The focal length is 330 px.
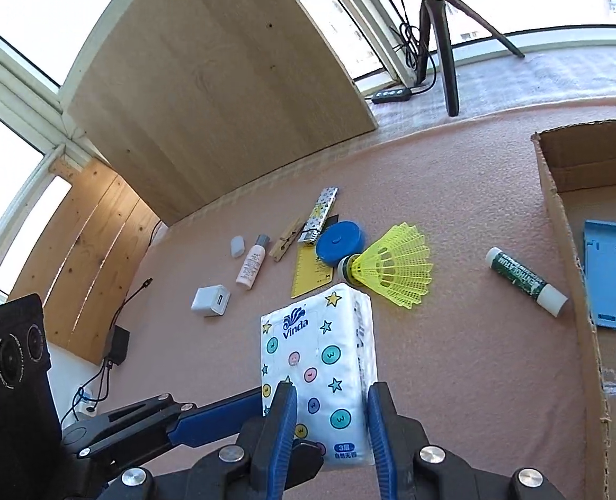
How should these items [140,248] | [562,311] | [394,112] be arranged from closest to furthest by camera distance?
1. [562,311]
2. [394,112]
3. [140,248]

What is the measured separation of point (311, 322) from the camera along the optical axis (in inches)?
5.17

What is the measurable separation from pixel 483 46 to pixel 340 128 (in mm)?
284

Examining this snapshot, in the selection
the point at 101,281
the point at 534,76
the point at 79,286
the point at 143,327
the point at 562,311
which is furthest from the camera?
the point at 101,281

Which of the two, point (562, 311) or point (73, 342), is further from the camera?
point (73, 342)

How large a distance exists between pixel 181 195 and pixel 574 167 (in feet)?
2.200

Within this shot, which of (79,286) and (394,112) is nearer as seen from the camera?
(394,112)

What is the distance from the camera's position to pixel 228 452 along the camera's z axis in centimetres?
7.2

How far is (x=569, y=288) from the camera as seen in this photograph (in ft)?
0.564

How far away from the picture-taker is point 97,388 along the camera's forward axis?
1.787 ft

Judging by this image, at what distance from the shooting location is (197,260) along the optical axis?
53.2cm

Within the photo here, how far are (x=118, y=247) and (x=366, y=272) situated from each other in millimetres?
700

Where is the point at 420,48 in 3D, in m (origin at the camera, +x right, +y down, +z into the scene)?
(0.152, -0.300, 0.388)

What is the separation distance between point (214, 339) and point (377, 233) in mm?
229

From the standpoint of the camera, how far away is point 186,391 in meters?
0.357

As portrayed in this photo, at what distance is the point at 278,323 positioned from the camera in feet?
0.465

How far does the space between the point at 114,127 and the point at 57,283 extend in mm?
359

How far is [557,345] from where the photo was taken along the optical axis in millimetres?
158

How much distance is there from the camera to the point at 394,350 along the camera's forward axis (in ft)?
0.758

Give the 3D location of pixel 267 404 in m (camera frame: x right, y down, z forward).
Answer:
(-0.018, 0.064, 0.126)

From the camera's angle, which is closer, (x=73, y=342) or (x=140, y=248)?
(x=73, y=342)

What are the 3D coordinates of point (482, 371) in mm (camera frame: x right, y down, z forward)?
(115, 76, 182)

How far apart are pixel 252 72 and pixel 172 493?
0.491 m
